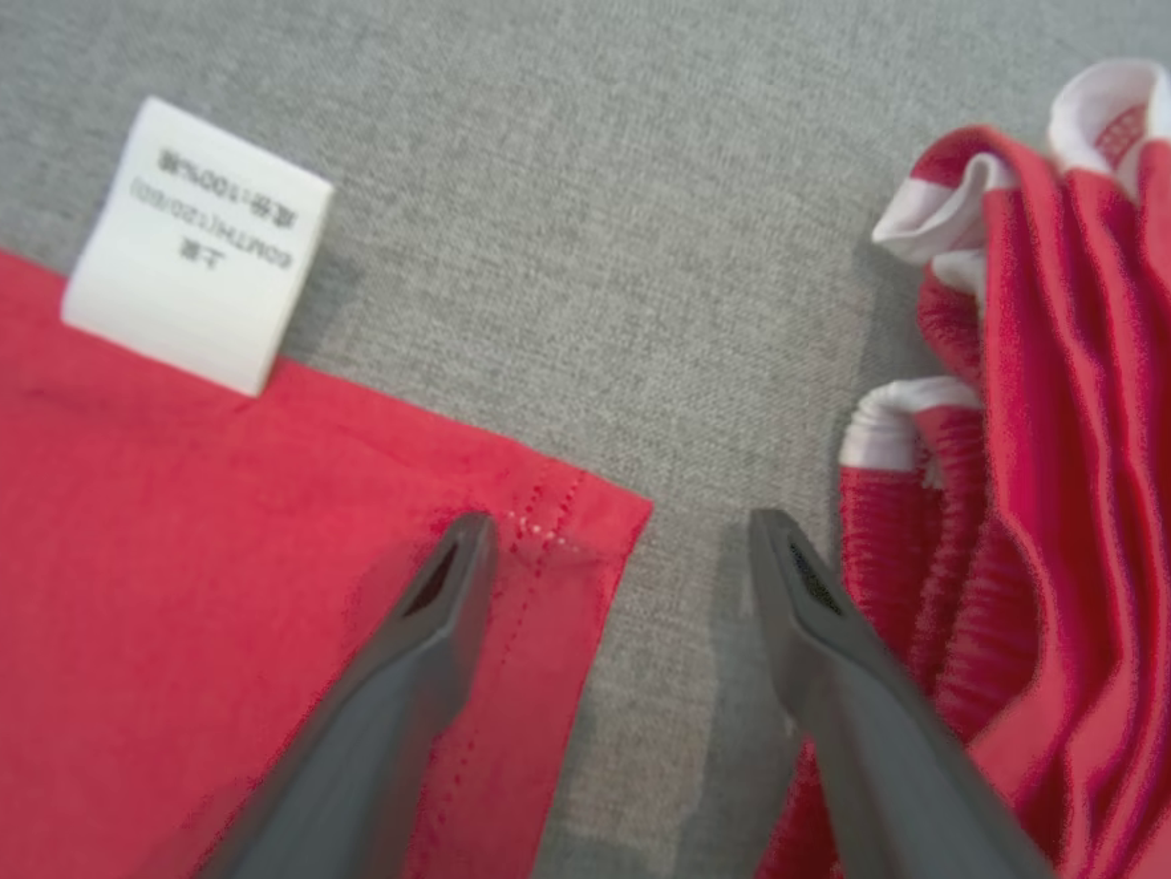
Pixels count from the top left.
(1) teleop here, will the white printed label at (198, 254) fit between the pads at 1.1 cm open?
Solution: No
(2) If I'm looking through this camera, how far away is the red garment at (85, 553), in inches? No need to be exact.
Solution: 3 in
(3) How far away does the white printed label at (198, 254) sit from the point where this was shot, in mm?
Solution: 84 mm
